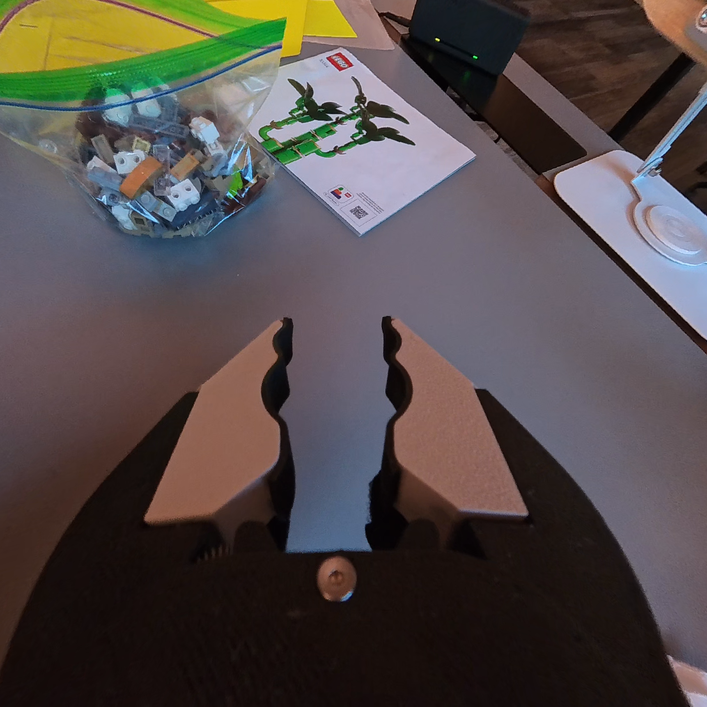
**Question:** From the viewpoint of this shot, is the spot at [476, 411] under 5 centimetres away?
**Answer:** no

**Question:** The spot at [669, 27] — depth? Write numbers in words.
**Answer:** twenty-four centimetres

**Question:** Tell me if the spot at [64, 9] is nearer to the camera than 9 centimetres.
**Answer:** no

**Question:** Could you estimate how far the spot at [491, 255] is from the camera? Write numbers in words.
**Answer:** twenty-nine centimetres

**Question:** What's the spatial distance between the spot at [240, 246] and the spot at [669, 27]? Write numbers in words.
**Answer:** thirty-four centimetres

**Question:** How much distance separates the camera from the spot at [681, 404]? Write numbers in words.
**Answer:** twenty-seven centimetres

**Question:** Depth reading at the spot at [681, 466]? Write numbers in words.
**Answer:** twenty-four centimetres

